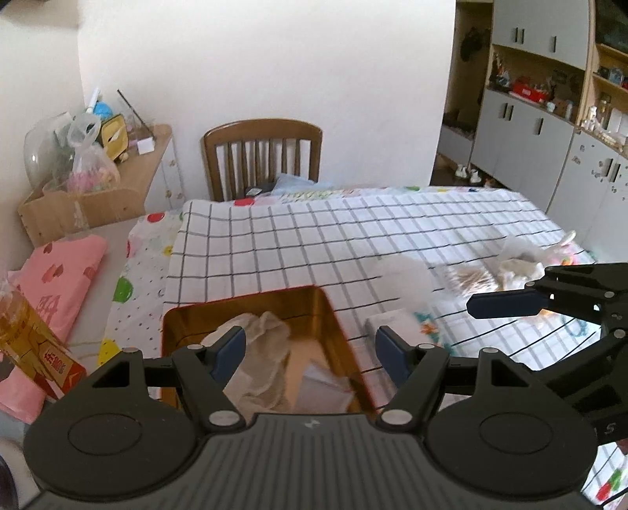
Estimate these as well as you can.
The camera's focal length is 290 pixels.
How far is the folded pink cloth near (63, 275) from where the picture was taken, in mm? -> 372mm.
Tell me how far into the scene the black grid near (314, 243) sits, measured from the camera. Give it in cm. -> 48cm.
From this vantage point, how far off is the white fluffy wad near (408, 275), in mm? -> 434mm.
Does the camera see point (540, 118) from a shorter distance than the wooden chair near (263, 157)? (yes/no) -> No.
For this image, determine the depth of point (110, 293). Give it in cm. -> 38cm.
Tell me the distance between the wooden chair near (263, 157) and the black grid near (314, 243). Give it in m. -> 0.77m.
